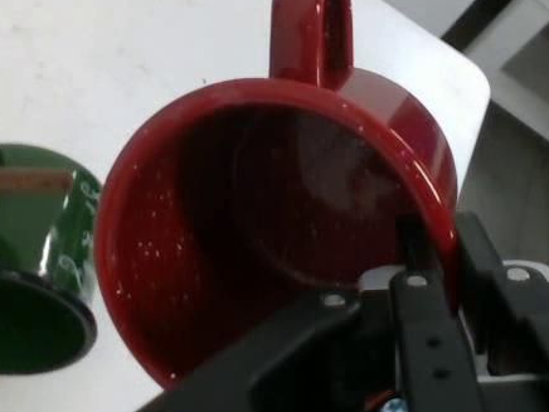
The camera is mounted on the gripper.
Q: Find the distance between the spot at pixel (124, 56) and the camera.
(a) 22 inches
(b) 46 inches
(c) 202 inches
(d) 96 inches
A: a
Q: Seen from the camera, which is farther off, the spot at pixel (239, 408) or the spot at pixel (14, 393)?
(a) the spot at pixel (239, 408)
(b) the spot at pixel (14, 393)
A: b
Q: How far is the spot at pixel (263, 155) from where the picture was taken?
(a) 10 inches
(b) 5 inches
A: a
